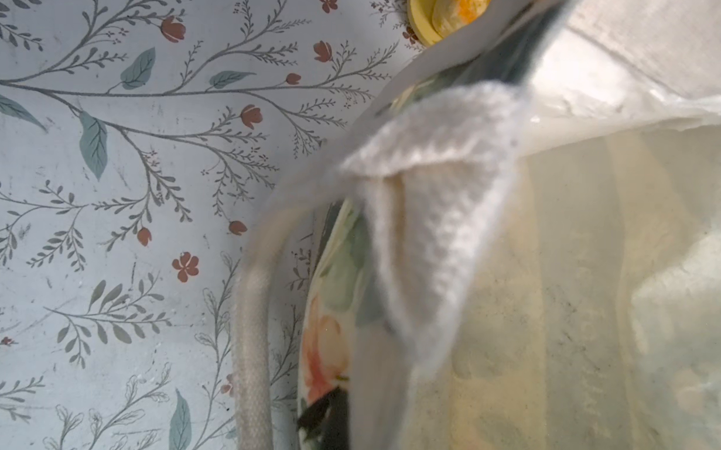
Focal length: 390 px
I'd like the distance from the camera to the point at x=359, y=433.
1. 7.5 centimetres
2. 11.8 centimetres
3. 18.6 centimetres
1.

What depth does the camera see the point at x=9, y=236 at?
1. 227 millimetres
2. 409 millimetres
1.

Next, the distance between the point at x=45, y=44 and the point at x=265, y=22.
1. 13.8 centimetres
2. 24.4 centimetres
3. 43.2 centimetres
1.

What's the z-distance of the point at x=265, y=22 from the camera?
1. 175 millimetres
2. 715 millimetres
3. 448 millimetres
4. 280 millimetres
4.

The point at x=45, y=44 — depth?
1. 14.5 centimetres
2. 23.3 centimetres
2.

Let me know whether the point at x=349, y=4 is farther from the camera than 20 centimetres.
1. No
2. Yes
2.

